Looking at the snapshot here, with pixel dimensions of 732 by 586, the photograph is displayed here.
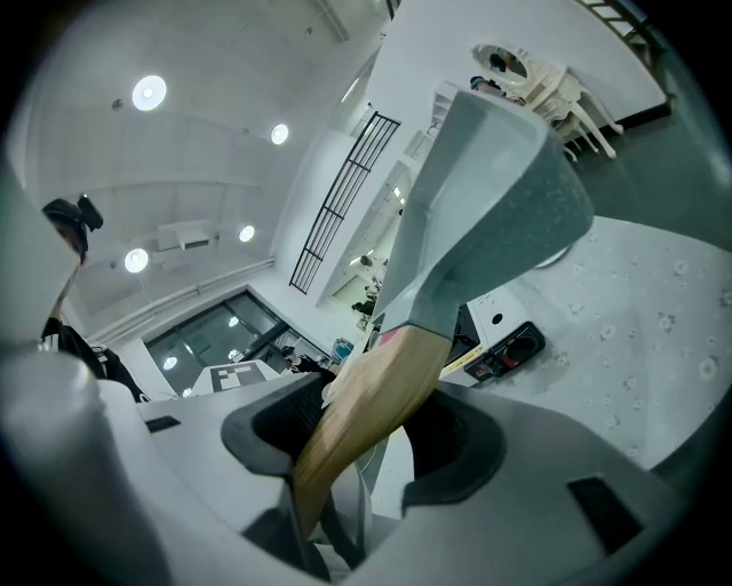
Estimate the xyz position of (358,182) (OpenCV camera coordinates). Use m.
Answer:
(-0.132, -3.053, 4.457)

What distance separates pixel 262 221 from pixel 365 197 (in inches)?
151.95

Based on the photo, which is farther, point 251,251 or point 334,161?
point 251,251

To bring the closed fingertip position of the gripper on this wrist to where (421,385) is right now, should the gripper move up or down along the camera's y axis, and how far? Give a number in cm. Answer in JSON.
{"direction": "down", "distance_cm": 4.7}

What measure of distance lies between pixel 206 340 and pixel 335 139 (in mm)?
6800

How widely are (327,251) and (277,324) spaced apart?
287.7 cm

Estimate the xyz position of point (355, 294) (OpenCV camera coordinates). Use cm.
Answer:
(-38.4, 23.0, 814.0)

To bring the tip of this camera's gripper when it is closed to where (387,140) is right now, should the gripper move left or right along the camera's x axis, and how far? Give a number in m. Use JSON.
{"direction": "right", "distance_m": 0.654}

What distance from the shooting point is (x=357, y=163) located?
166.89 inches

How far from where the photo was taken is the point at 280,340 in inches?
197.11

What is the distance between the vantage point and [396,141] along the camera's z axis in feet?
11.68

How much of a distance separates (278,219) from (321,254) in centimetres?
234.5

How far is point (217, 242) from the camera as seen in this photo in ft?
14.92

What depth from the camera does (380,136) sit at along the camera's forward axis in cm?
379.1

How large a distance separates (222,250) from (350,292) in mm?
5494

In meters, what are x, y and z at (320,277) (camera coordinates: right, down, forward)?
(-1.444, -0.420, 5.778)

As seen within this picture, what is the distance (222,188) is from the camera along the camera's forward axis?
12.154 ft

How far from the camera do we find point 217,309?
4.44m

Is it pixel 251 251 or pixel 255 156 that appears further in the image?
pixel 251 251

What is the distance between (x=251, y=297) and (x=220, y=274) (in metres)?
1.32

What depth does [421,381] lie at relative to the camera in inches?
6.45

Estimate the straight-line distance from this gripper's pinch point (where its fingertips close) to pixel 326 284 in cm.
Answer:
587.7

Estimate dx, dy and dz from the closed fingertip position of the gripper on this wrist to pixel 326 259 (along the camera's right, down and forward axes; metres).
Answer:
(-1.178, -1.043, 5.362)

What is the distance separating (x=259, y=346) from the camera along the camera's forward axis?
169.38 inches
